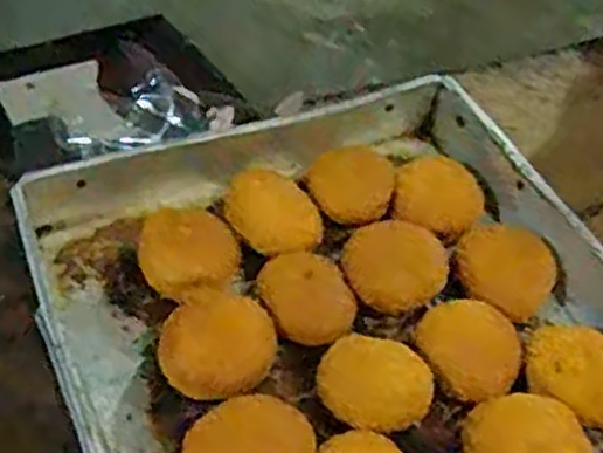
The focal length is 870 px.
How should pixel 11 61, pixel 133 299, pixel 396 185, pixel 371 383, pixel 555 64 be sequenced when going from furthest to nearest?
pixel 11 61 > pixel 555 64 > pixel 396 185 > pixel 133 299 > pixel 371 383

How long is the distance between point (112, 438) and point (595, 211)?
0.62 meters

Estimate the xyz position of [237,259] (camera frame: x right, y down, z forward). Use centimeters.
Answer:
(-4.9, 2.5, 67.2)

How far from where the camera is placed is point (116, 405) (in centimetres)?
59.6

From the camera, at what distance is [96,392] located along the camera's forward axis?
1.971 feet

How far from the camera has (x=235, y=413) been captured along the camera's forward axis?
0.57 m

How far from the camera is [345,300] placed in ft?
2.17

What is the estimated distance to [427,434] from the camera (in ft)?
2.05

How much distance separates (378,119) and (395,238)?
0.15 metres

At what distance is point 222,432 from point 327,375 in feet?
0.29

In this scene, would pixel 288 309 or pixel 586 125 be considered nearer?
pixel 288 309

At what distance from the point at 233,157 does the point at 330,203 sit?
0.294 ft

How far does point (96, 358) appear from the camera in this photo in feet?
2.06

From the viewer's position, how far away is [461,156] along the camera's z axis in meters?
0.81

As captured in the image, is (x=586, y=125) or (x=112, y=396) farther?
(x=586, y=125)

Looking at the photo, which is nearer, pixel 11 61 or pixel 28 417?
pixel 28 417

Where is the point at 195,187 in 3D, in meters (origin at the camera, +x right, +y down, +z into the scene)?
(-0.088, -0.032, 0.727)

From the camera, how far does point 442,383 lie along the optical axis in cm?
63.3

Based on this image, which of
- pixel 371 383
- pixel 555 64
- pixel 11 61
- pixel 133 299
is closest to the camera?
pixel 371 383

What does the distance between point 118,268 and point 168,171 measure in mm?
95

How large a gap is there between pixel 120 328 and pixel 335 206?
0.673ft

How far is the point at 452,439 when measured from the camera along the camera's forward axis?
62.1 centimetres

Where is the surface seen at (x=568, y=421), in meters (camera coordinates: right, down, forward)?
(0.176, 0.129, 0.583)
